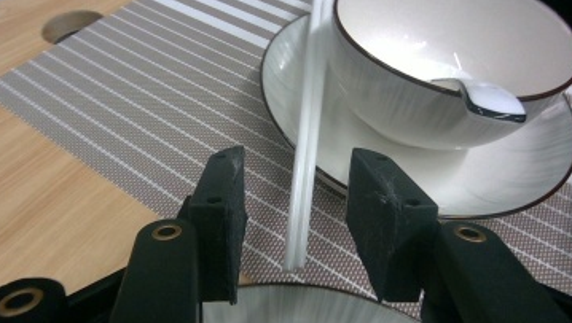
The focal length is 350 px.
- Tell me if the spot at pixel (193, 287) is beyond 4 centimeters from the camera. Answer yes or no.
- yes
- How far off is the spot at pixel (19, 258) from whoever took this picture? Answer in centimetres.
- 15.7 centimeters
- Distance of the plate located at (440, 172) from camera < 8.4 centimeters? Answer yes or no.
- no
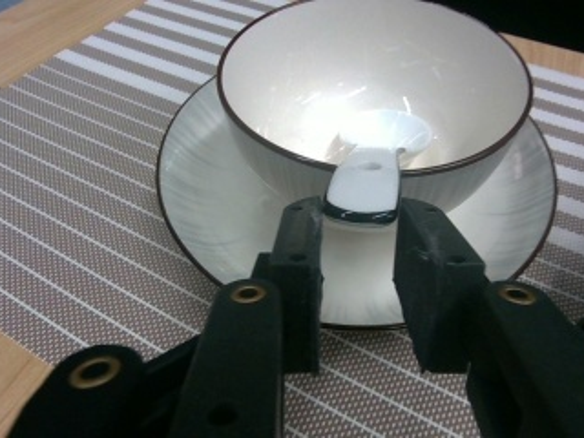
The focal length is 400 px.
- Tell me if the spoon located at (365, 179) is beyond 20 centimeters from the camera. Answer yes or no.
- no
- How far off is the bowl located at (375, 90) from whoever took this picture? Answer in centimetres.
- 18.9 centimeters
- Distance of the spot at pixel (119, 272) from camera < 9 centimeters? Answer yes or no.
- no
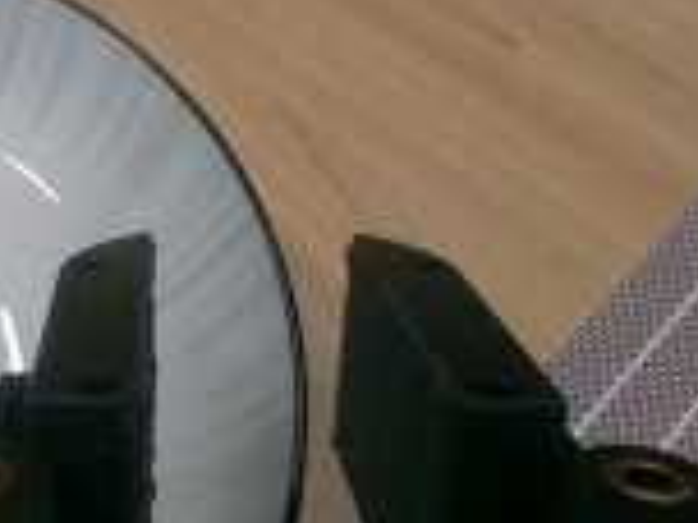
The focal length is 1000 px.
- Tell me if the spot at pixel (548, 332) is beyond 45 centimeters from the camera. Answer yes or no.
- no
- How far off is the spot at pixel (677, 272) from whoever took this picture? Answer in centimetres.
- 21.9 centimeters
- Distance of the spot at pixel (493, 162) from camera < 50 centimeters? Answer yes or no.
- yes
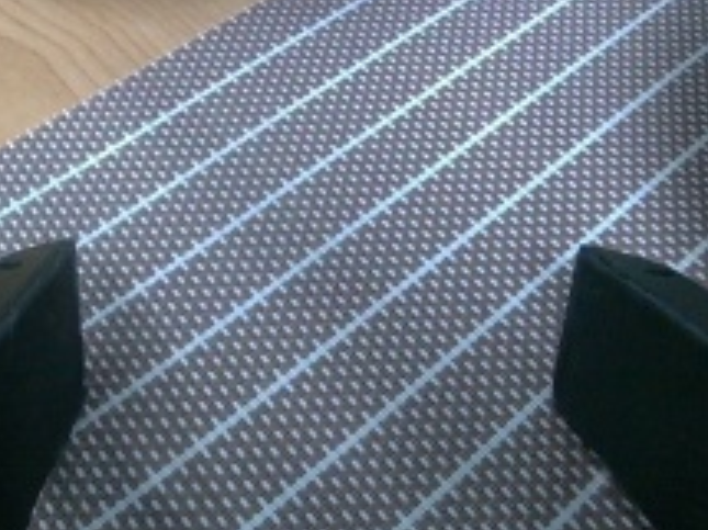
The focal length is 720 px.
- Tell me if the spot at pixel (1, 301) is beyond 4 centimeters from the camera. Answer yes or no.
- yes
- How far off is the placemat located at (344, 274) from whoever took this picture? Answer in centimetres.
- 11.4 centimeters
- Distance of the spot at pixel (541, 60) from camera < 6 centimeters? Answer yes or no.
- no
